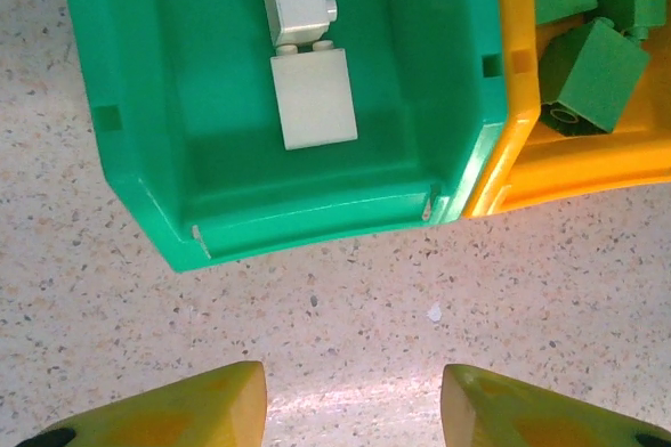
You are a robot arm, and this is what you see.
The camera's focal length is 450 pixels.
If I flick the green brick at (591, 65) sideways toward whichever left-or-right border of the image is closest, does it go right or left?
right
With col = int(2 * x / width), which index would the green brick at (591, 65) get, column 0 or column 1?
column 1
